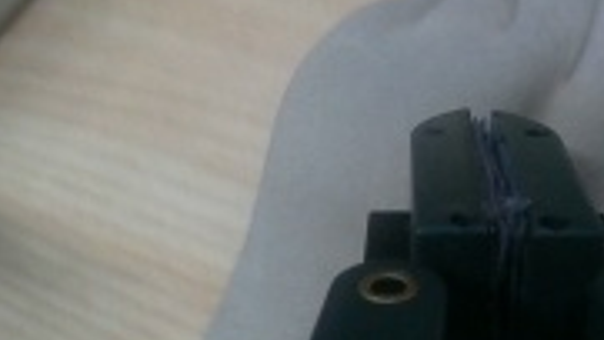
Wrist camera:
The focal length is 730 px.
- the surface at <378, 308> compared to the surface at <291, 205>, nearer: The surface at <378, 308>.
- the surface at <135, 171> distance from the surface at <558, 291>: 0.165 m.
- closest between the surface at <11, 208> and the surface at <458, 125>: The surface at <458, 125>.
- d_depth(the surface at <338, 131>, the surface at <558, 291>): 0.118 m.
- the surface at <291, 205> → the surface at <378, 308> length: 0.120 m.
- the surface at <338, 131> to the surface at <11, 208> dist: 0.105 m.
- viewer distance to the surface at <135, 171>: 0.222 m.
